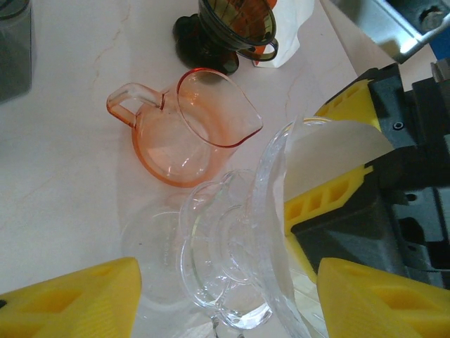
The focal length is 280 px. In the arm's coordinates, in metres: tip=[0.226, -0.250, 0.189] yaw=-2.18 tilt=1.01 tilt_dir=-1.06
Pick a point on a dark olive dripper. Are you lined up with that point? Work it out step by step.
Dark olive dripper: at (227, 27)
Where the gripper would land, going straight down: (111, 283)
Offset right in the image ≈ 0.058 m
Offset up in the image ≈ 0.240 m
Image right, in the arm's axes = (cos(yaw), sin(yaw)) = (cos(-2.18), sin(-2.18)) = (-0.572, -0.820)
Image up, in the arm's axes = (-sin(yaw), cos(yaw)) = (0.820, -0.572)
Move = offset right × image right + offset up × image up = 0.058 × (-0.572, -0.820) + 0.240 × (0.820, -0.572) = (0.164, -0.185) m
Target = tip + move = (0.226, -0.250) + (0.164, -0.185) = (0.390, -0.435) m
Length of the move = √(0.164² + (-0.185)²) = 0.247 m
Lined up (within 0.02 m)? 0.247 ≥ 0.02, so no
